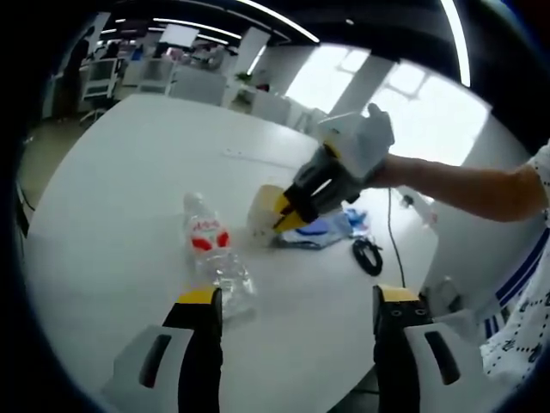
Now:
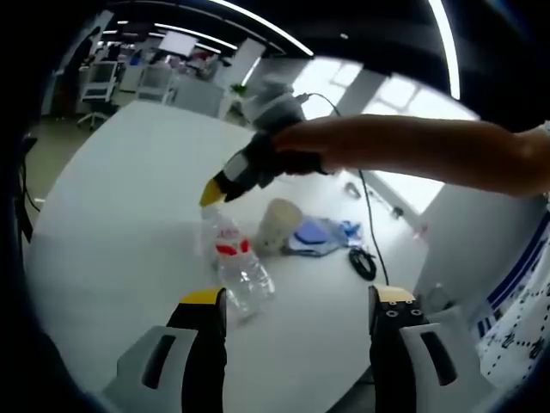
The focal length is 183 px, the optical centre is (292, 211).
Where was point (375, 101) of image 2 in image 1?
[383, 87]
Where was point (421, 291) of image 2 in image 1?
[430, 283]
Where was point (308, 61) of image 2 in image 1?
[314, 48]
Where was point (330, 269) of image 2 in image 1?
[331, 263]
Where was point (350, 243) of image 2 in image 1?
[354, 233]
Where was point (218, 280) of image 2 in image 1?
[197, 277]
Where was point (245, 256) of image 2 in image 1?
[222, 251]
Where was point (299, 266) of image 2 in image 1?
[296, 260]
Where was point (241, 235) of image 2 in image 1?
[221, 227]
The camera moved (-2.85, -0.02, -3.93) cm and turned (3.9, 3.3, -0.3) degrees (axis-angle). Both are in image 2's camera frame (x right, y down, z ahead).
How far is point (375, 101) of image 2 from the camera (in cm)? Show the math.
Match in image 1: (383, 87)
Lens distortion: too large to triangulate
Estimated depth: about 242.8 cm
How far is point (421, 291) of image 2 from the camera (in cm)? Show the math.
Match in image 1: (430, 283)
Lens distortion: too large to triangulate
Estimated depth: about 167.0 cm
